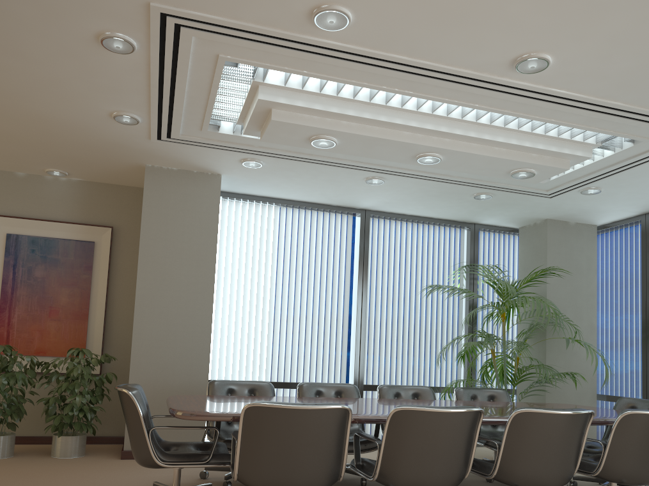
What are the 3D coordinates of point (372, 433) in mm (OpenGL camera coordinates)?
(616, -2436, -7017)

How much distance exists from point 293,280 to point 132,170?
2.27 metres

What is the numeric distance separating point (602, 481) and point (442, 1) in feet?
14.3

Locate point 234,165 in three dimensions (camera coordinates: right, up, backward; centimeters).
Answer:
(-93, 80, -593)

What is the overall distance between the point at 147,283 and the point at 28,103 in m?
1.99

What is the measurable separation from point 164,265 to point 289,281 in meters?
1.74

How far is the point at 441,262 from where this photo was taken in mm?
7741

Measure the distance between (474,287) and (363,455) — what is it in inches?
110

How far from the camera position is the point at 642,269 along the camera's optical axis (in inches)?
271

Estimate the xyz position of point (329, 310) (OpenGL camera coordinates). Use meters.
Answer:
(0.07, -0.86, -7.16)

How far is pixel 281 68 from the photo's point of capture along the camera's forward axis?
12.9 feet

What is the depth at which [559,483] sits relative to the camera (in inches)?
141

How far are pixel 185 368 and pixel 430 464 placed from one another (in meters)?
3.26

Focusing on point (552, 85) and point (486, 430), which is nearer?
point (552, 85)

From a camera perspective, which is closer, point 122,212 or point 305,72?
point 305,72

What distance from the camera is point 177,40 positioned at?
12.0 feet

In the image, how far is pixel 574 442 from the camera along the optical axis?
3.58 m

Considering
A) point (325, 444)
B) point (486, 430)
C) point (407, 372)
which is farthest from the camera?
point (407, 372)

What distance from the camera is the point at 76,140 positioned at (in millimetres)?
5462

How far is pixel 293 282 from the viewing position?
23.2 ft

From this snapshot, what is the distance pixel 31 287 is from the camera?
6.31 m

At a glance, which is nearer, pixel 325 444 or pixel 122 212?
pixel 325 444

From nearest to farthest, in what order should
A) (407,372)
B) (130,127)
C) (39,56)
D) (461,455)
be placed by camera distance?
1. (461,455)
2. (39,56)
3. (130,127)
4. (407,372)
